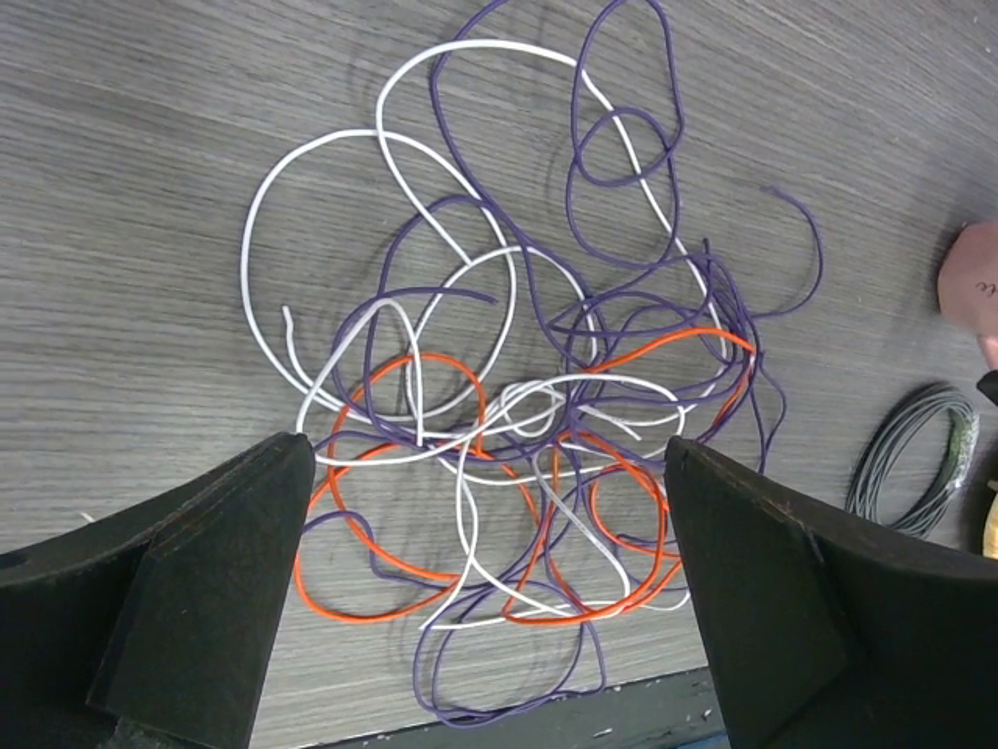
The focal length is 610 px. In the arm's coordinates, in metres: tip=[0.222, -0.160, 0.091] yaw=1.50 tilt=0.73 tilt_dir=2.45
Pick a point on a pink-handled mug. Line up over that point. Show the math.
Pink-handled mug: at (969, 273)
Spot straight below the gripper: (386, 371)
Gap right in the image ~ 0.324 m
Gap up in the image ~ 0.018 m
Image right, in the arm's axes = (cos(yaw), sin(yaw)) = (cos(1.50), sin(1.50)) = (0.071, 0.997)
Image up, in the arm's axes = (-sin(yaw), cos(yaw)) = (-0.997, 0.071)
Move = gap right * image right + gap up * image up = 0.324 * (0.071, 0.997) + 0.018 * (-0.997, 0.071) = (0.005, 0.324) m
New position = tip + move = (0.222, -0.160) + (0.005, 0.324) = (0.227, 0.164) m
Length of the move = sqrt(0.005**2 + 0.324**2) = 0.324 m
Lined up already (within 0.02 m)? 0.324 >= 0.02, so no
